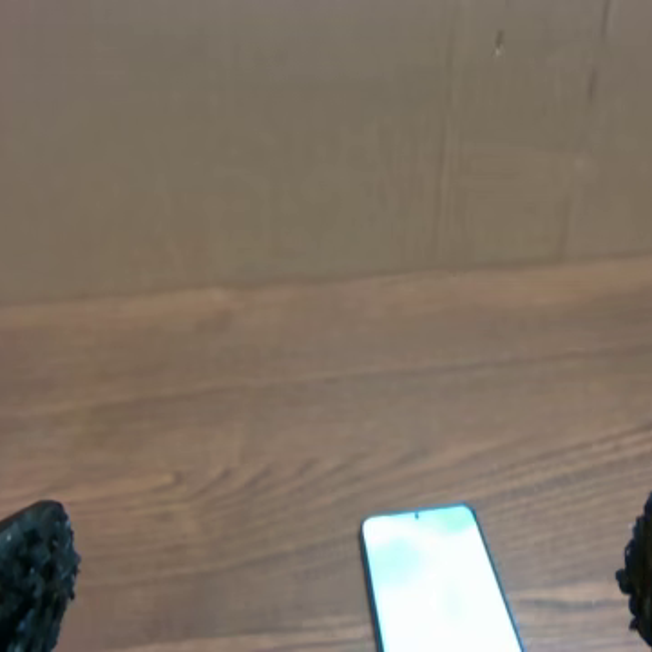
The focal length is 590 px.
How far up or down in the gripper frame must the TCP shift to be aligned with the phone seen at (435, 587)? Report lengths in cm.
down: 21.3 cm
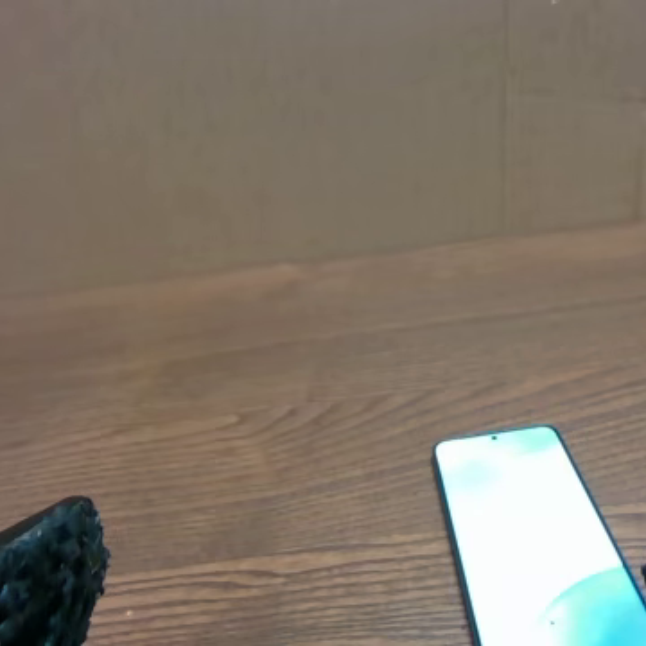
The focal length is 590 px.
How far up or down in the gripper frame must the TCP shift to be aligned with the phone seen at (553, 594)? Report lengths in cm.
down: 14.7 cm
